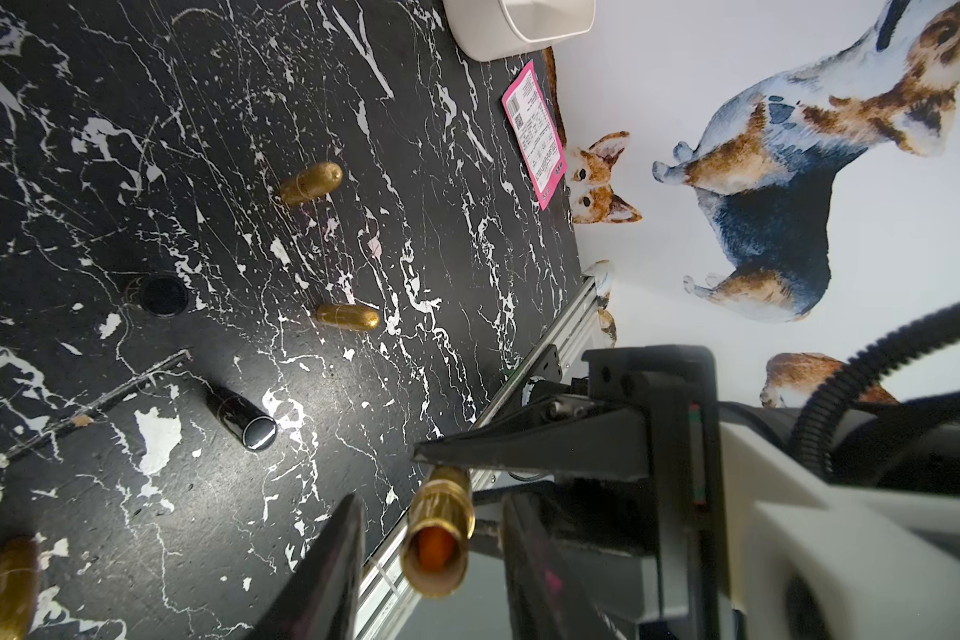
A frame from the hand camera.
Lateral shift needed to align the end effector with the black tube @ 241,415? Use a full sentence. The lateral move that lines the hand up with the black tube @ 241,415 is 12 cm left.
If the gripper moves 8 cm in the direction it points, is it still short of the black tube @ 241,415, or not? yep
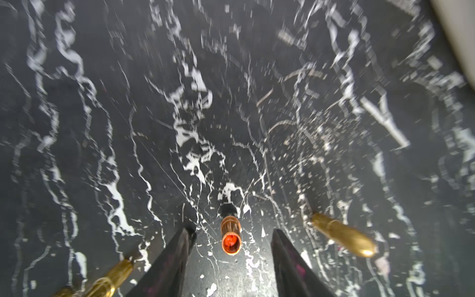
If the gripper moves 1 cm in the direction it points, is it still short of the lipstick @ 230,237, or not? yep
